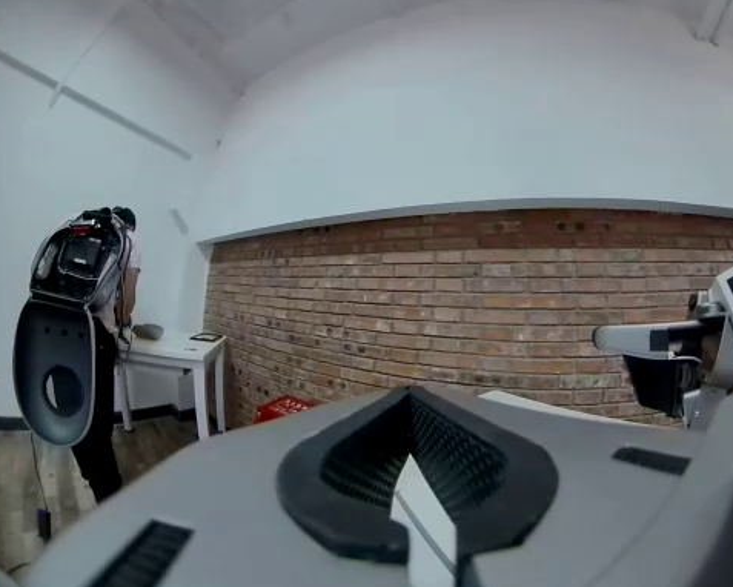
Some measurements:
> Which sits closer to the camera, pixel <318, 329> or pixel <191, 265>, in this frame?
pixel <318, 329>
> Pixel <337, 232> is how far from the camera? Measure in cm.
117.1 cm
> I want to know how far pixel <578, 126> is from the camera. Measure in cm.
51.0 cm
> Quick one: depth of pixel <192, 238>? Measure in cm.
173.4 cm
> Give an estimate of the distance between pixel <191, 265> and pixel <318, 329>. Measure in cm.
139.9 cm
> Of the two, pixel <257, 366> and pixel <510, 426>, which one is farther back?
pixel <257, 366>
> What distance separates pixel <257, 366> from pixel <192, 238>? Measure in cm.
123.4 cm
